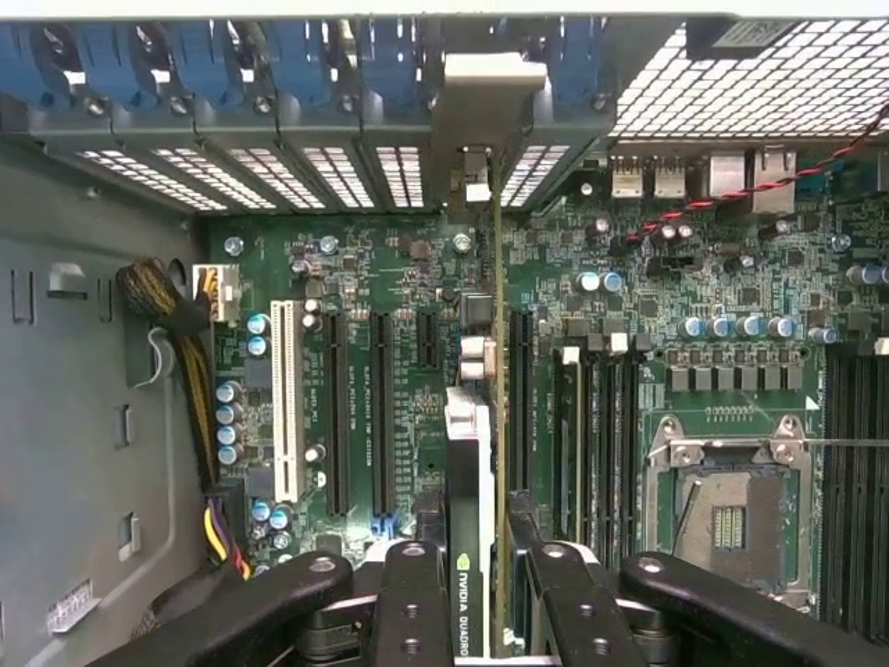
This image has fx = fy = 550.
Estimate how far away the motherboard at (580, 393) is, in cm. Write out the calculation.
Real span ≈ 27.3 cm
Edges: (219, 404), (827, 387)
Span in pixels = √((827 − 219)² + (404 − 387)²) = 608 px
Depth = focal length × real span / span in pixels = 550 × 27.3 / 608 = 24.7 cm
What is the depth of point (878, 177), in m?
0.218
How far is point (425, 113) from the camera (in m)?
0.133
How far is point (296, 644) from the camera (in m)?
0.091
